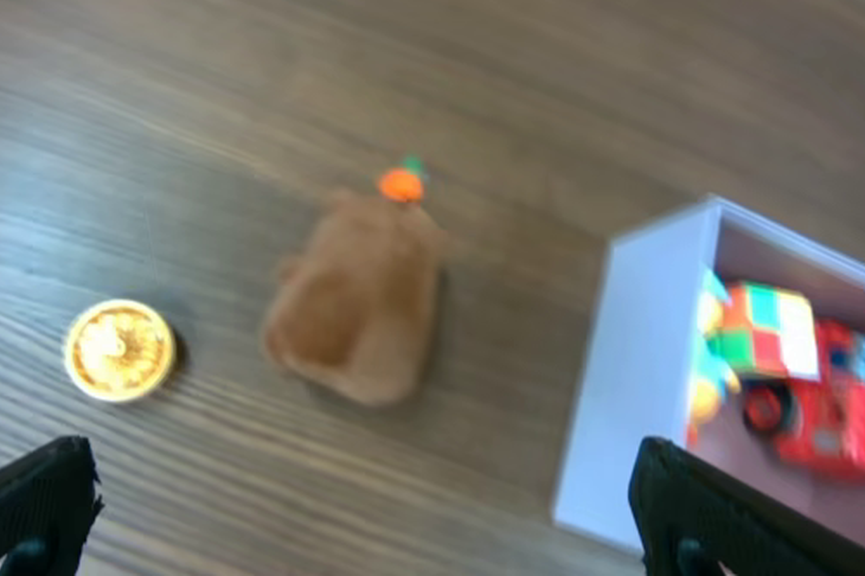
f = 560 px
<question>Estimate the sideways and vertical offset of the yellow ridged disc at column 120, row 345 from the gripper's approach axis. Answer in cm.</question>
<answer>left 12.2 centimetres / down 8.6 centimetres</answer>
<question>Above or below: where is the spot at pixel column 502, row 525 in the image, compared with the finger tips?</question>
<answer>below</answer>
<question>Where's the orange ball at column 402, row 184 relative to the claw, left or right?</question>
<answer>right</answer>
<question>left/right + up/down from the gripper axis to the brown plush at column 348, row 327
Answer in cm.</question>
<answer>left 0.7 centimetres / down 6.3 centimetres</answer>
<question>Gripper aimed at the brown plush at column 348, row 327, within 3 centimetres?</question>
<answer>no</answer>
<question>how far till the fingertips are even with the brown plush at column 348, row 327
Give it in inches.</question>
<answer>about 5.6 inches</answer>
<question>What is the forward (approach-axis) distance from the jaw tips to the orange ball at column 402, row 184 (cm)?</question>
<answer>about 23.0 centimetres</answer>
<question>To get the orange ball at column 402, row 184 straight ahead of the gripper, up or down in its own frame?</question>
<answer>down</answer>
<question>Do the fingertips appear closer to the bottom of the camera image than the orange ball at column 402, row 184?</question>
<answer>yes</answer>
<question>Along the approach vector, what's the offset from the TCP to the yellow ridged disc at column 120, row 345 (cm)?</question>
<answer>about 16.2 centimetres</answer>
